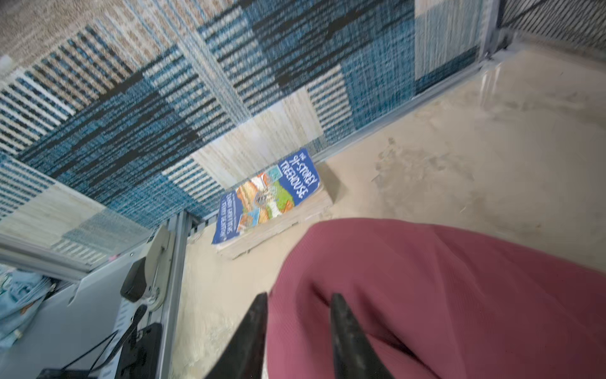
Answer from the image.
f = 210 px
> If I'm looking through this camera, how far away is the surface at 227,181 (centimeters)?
Roughly 48.1 centimeters from the viewpoint.
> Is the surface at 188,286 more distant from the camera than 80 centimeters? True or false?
false
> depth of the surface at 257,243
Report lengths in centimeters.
Its depth is about 35.1 centimeters.
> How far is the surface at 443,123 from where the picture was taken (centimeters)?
It's about 33.9 centimeters away.
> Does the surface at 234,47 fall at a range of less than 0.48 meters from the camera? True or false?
true
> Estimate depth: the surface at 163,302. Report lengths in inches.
Approximately 14.8 inches.
